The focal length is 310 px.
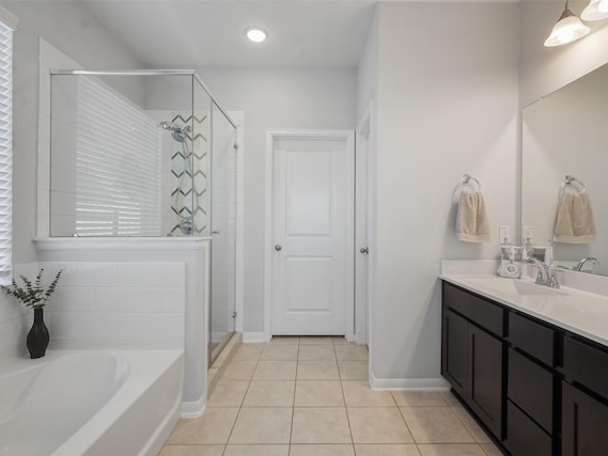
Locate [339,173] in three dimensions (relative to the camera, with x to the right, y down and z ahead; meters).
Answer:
(0.36, -0.54, 3.04)

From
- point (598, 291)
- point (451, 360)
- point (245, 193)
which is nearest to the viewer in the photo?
point (598, 291)

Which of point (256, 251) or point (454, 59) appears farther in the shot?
point (256, 251)

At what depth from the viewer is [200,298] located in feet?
6.12

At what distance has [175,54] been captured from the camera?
9.30 ft

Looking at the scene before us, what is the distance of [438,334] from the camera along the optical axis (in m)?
2.10

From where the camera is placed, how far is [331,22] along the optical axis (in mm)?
2315

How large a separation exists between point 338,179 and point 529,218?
162cm

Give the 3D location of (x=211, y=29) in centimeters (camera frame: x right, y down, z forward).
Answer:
(-73, -157, 244)

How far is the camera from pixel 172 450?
1559 millimetres

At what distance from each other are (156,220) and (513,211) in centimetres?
242

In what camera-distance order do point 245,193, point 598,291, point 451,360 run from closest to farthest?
point 598,291 → point 451,360 → point 245,193

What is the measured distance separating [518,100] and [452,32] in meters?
0.66

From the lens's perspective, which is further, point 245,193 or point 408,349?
point 245,193

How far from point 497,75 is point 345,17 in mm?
1158

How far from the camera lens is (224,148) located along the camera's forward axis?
8.99ft

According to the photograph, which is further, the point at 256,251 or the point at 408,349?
the point at 256,251

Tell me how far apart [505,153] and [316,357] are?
2.16 m

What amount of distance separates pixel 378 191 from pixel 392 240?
35 cm

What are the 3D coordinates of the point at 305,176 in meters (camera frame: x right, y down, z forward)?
(0.01, -0.51, 3.06)

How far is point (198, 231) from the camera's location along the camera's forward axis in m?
2.11

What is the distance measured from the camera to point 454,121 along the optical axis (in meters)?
2.09

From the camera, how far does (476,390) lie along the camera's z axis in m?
1.67
